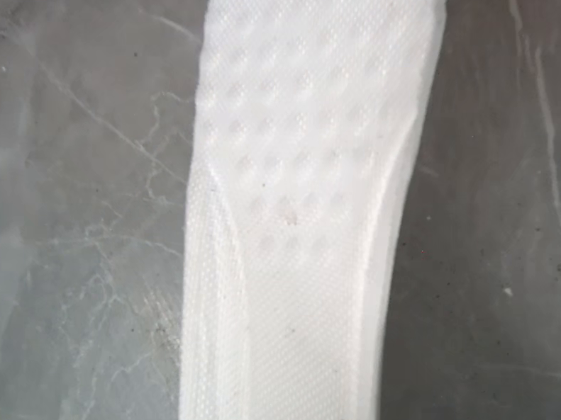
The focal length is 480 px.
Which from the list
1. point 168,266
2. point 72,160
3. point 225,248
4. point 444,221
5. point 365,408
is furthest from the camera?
point 72,160

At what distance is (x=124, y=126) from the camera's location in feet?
0.692

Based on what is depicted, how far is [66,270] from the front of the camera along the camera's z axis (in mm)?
204

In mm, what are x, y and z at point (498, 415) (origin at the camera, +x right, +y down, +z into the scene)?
(72, 63, 146)

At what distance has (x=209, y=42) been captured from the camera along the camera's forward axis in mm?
124

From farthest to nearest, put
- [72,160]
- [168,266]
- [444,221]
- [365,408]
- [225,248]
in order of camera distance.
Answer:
[72,160] > [168,266] > [444,221] > [225,248] > [365,408]

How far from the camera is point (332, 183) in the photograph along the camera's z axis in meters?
0.106

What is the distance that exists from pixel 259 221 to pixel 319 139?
23mm

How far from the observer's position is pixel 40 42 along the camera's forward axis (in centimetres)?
23.3

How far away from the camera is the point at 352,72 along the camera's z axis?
10.4 centimetres

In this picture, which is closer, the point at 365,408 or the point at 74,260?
the point at 365,408

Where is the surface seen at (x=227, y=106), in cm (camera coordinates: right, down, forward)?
(-1.2, -2.3, 12.1)

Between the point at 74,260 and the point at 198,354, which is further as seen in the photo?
the point at 74,260

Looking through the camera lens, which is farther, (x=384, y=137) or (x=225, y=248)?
(x=225, y=248)

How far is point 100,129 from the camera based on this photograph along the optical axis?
214 millimetres

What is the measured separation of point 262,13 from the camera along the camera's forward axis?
115 millimetres

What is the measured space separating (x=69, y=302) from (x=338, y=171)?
13.7 centimetres

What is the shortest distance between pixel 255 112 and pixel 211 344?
0.054 metres

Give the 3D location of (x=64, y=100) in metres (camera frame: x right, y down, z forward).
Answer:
(-0.087, -0.043, 0.222)

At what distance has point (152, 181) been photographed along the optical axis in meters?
0.201

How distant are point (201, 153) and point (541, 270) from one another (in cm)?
11.6

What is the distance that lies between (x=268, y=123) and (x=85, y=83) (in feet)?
0.441

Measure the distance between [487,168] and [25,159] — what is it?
0.187 metres
